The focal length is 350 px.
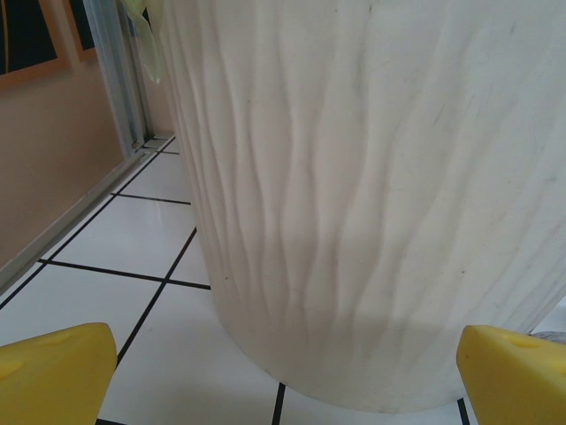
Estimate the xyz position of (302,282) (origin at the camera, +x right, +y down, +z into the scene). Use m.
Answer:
(0.008, 0.025, 0.127)

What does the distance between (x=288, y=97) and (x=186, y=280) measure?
0.206 metres

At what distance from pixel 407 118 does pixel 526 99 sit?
22mm

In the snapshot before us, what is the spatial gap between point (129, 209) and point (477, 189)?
0.315m

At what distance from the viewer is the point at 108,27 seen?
423mm

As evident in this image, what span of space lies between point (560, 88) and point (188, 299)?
231 mm

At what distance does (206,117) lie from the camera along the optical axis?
105 millimetres

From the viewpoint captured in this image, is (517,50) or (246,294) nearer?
(517,50)

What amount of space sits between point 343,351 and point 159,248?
0.194 m

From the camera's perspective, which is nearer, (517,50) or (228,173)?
(517,50)

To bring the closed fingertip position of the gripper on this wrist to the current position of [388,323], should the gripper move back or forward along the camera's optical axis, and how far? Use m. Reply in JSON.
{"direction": "forward", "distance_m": 0.029}

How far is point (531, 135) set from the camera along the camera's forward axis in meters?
0.073

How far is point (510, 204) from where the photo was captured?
8.4cm

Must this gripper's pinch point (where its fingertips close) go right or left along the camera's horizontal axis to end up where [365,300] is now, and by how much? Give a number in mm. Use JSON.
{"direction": "right", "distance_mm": 27}

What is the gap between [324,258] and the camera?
0.114 metres

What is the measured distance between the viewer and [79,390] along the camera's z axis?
3.11 inches

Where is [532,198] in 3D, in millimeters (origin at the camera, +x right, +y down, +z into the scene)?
(60, -4, 82)

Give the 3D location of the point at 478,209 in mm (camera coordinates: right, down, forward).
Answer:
(49, -1, 86)

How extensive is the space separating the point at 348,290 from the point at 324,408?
0.341 ft

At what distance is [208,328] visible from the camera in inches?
8.95

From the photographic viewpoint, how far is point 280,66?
0.266 feet

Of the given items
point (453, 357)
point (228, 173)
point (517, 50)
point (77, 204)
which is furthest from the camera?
point (77, 204)

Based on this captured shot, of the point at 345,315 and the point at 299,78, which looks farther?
the point at 345,315

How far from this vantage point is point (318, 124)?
3.39 inches

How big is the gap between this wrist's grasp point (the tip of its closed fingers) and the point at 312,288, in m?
0.035

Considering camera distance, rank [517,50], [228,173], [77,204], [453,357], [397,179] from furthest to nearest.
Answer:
[77,204], [453,357], [228,173], [397,179], [517,50]

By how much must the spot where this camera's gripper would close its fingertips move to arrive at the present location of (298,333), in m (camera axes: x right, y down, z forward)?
(0.006, 0.017, 0.058)
